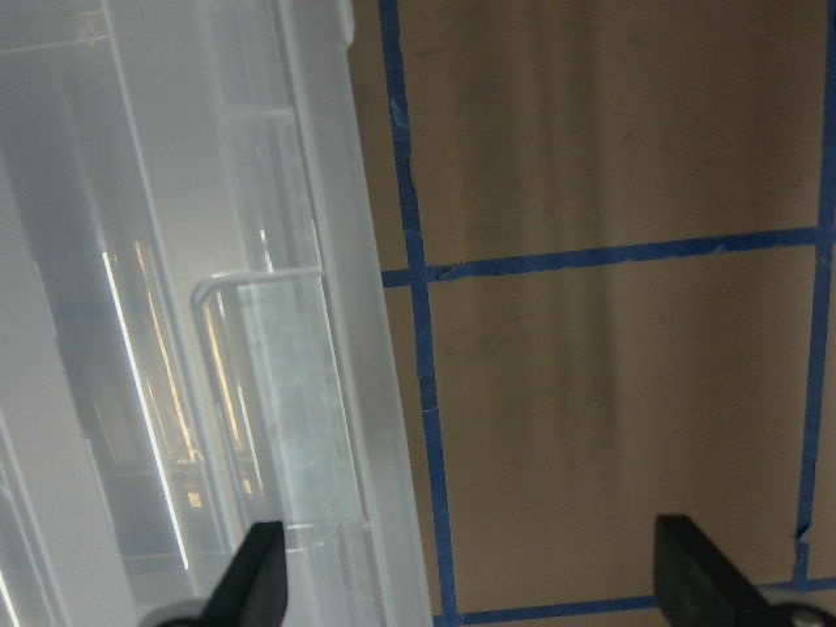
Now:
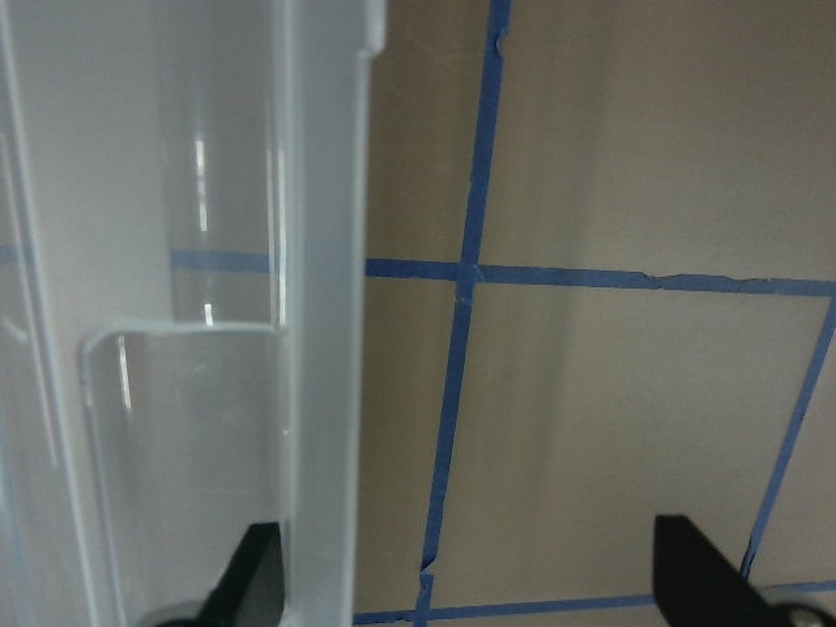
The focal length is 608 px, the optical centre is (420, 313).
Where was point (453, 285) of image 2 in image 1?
[812, 250]
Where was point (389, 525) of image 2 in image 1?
[764, 494]
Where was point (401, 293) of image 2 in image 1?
[764, 264]
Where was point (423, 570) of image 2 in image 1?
[799, 538]
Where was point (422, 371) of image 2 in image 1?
[787, 336]
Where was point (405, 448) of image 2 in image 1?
[775, 414]
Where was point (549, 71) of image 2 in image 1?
out of view
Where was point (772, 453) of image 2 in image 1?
out of view
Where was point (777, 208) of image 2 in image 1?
out of view
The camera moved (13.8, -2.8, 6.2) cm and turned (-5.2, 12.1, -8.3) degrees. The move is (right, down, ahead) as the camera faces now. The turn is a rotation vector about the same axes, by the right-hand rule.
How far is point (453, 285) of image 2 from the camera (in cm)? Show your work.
Match in image 1: (812, 250)
Lens distortion: small
Without the rotation = (812, 250) rotated by (5.2, -12.1, 8.3) degrees = (661, 246)
Disparity in x = 661 - 453 = 208 px
Pixels from centre = 661 - 420 = 241 px
Depth = (focal length * move right - pixels from centre * move ahead) / disparity = (608 * 13.8 - 241 * 6.2) / 208 = (8390.4 - 1494.2) / 208 = 6896.2 / 208 = 33.2 cm
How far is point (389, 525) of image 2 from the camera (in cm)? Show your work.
Match in image 1: (764, 494)
Lens distortion: small
Without the rotation = (764, 494) rotated by (5.2, -12.1, 8.3) degrees = (583, 457)
Disparity in x = 583 - 389 = 194 px
Pixels from centre = 583 - 420 = 163 px
Depth = (focal length * move right - pixels from centre * move ahead) / disparity = (608 * 13.8 - 163 * 6.2) / 194 = (8390.4 - 1010.6) / 194 = 7379.8 / 194 = 38.0 cm
